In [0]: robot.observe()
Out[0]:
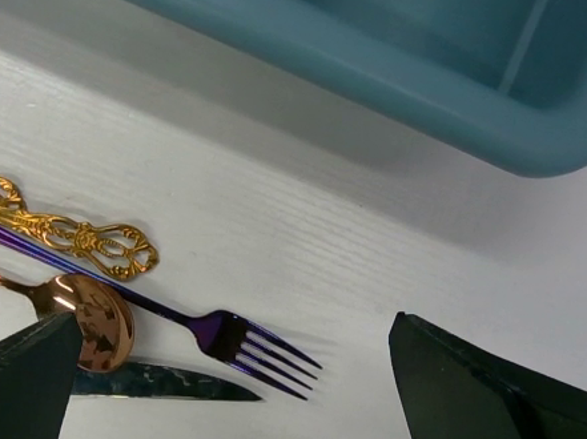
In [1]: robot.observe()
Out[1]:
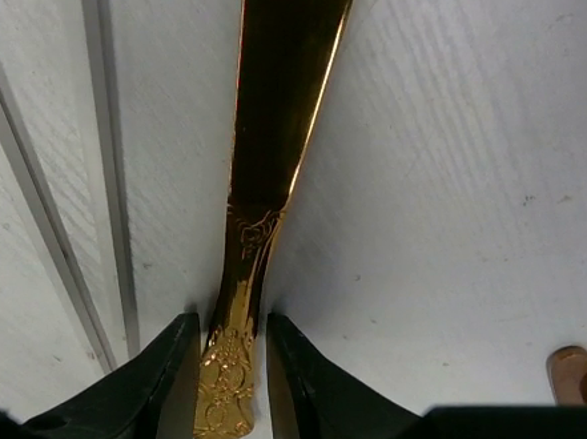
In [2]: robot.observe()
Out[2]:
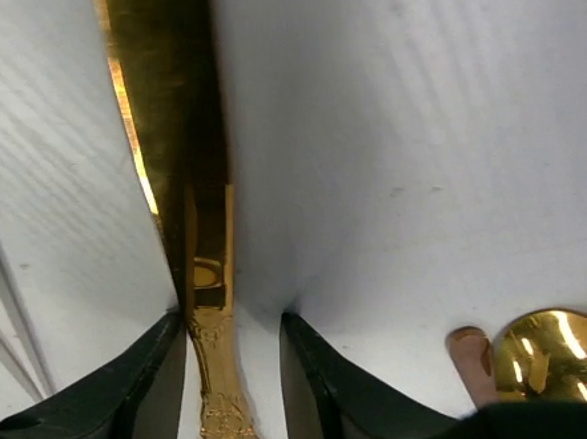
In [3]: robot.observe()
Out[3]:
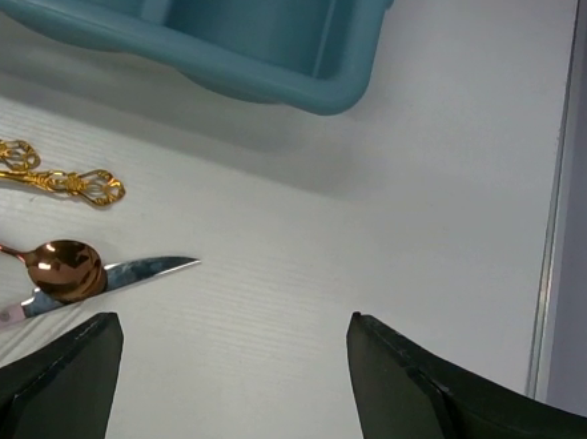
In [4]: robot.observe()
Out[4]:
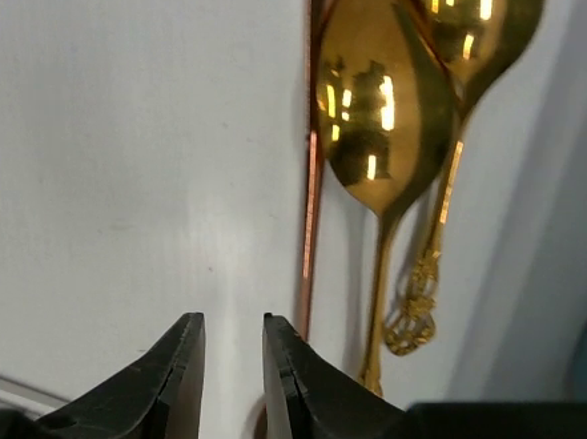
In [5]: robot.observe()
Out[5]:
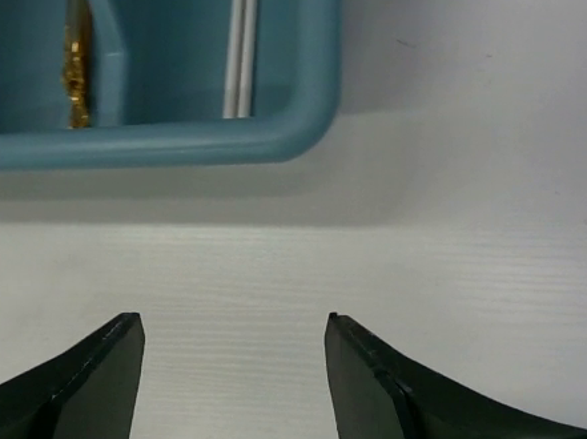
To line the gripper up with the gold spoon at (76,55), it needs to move 10.8 centimeters left.
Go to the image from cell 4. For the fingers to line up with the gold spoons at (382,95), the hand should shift 4.3 centimeters right.
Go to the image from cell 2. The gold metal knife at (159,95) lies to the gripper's left.
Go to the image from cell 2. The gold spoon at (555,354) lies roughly 9.1 centimeters from the fingertips.
